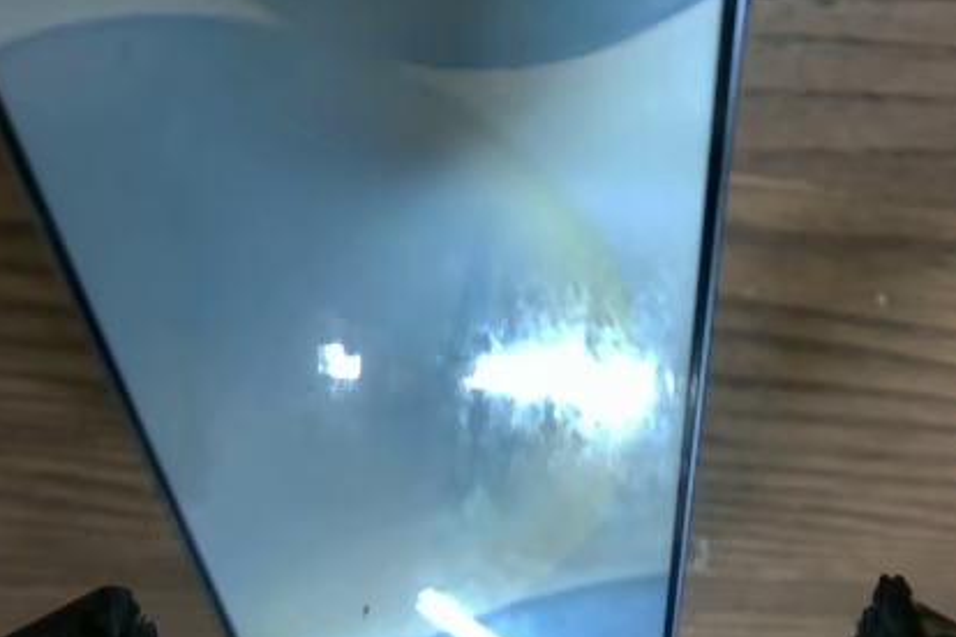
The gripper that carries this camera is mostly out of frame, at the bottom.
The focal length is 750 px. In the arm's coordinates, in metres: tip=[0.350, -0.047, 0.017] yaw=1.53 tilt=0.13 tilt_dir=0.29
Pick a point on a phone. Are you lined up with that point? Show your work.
Phone: at (368, 148)
Going straight down, the gripper lands at: (501, 525)
Gap right in the picture ≈ -0.013 m
Gap up in the picture ≈ 0.057 m
Picture right, in the arm's axes = (cos(yaw), sin(yaw)) = (cos(1.53), sin(1.53)) = (0.041, 0.999)
Picture up, in the arm's axes = (-sin(yaw), cos(yaw)) = (-0.999, 0.041)
Move = gap right × picture right + gap up × picture up = -0.013 × (0.041, 0.999) + 0.057 × (-0.999, 0.041) = (-0.057, -0.011) m
Target = tip + move = (0.350, -0.047) + (-0.057, -0.011) = (0.293, -0.058) m
Distance to move = √((-0.057)² + (-0.011)²) = 0.058 m
Lined up (within 0.02 m)? 0.058 ≥ 0.02, so no
